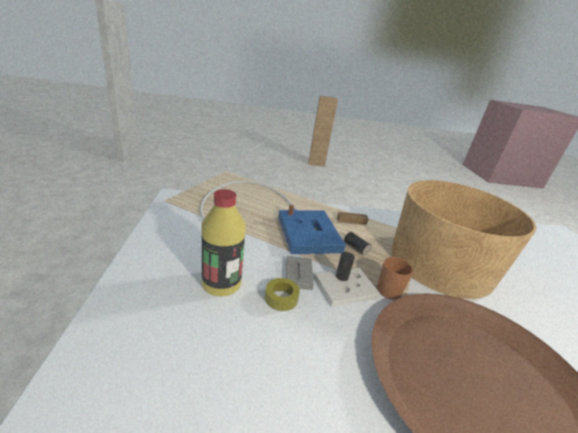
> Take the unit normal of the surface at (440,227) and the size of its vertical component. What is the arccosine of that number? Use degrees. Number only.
87
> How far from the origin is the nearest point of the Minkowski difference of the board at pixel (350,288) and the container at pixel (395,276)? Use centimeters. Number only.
0.7
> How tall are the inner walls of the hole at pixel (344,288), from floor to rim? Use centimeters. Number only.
0.8
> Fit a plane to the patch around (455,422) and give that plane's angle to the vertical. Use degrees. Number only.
90
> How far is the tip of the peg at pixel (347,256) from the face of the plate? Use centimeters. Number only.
4.4
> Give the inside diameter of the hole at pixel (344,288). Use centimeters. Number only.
1.8
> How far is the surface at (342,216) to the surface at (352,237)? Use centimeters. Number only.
9.6
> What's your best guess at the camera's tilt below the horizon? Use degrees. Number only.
30
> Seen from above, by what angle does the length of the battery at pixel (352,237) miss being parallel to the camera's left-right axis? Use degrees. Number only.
52
